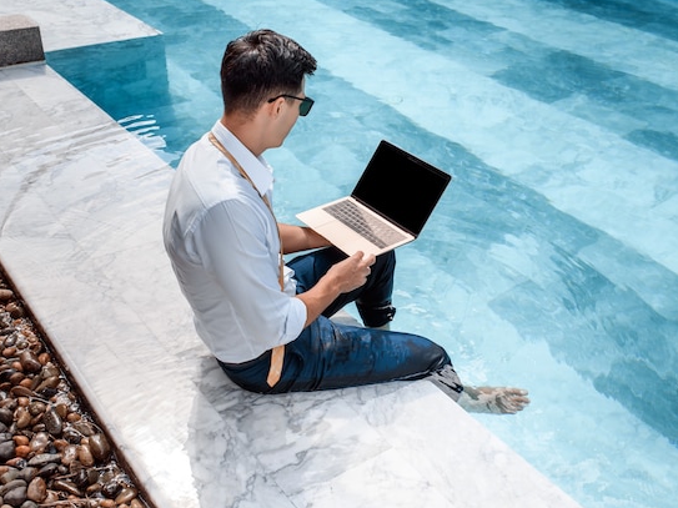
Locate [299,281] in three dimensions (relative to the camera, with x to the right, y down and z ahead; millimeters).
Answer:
(-165, 113, 2832)

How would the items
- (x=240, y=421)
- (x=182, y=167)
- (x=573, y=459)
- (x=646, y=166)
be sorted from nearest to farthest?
1. (x=182, y=167)
2. (x=240, y=421)
3. (x=573, y=459)
4. (x=646, y=166)

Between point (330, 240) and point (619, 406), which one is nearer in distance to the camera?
point (330, 240)

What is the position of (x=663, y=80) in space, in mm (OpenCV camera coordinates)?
(3251, -1739, 6953)

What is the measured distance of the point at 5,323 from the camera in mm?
2996

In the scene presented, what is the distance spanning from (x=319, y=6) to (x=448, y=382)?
22.6ft

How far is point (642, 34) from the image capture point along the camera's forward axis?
26.3 feet

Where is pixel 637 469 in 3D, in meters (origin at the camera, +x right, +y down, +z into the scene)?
(1.46, 1.06, 3.41)

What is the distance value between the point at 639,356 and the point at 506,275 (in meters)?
0.94

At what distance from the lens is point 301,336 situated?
8.00ft

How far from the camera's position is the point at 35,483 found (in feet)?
7.53

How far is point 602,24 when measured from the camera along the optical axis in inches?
325

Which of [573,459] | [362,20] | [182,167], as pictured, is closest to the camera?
[182,167]

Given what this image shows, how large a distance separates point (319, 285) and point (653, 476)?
6.98 ft

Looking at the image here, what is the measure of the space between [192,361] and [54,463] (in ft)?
2.05

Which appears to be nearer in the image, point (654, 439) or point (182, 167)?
point (182, 167)

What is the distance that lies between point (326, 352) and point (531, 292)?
2.31 meters

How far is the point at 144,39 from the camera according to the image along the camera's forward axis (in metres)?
6.87

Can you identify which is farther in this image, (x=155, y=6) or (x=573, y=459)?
(x=155, y=6)

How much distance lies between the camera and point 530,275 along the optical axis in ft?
14.9

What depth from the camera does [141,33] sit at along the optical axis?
6.94 metres

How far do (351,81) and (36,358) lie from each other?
470 centimetres

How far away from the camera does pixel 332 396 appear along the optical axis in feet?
8.57
